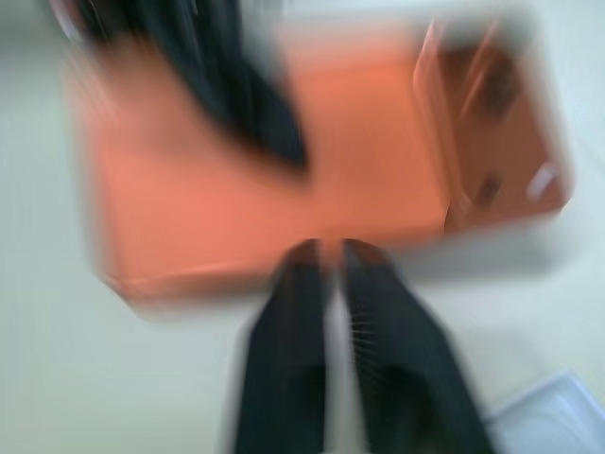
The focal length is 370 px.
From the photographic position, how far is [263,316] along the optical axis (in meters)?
0.07

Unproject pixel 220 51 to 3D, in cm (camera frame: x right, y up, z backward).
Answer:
(-2.3, 5.3, -11.2)

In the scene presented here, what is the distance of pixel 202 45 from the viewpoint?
4.33 inches

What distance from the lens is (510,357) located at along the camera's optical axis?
135 mm

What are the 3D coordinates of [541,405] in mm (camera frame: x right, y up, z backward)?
(84, -61, -127)

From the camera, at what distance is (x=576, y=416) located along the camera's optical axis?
0.13m

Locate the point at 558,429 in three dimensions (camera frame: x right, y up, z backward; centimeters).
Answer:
(8.7, -6.8, -12.3)

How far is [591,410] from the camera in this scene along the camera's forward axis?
128mm

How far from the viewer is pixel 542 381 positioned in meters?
0.13

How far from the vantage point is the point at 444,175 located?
0.15 m

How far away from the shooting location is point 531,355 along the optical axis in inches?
5.36

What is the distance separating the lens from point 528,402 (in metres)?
0.13

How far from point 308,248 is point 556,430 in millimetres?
110
